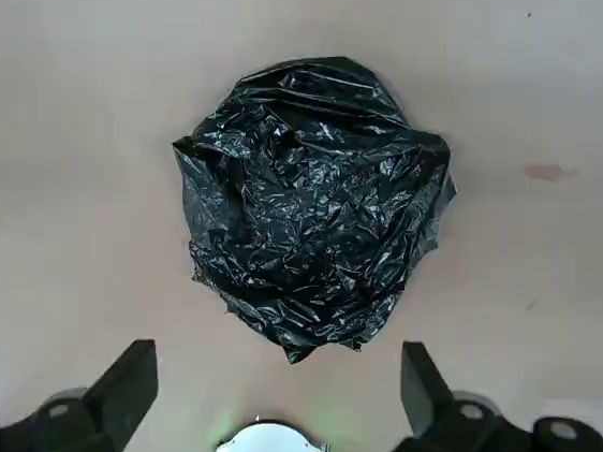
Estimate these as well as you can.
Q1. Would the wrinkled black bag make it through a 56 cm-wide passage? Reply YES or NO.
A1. YES

